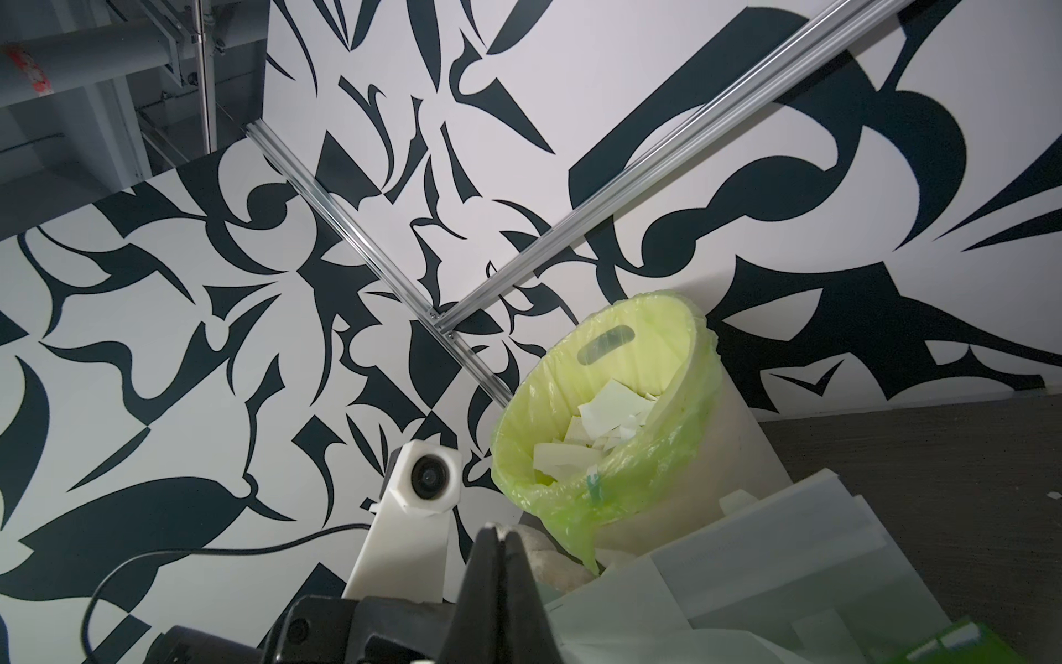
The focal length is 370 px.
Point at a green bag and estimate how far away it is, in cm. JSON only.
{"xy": [647, 342], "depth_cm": 48.3}
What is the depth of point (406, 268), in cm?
81.6
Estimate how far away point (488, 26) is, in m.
0.44
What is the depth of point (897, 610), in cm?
19.6
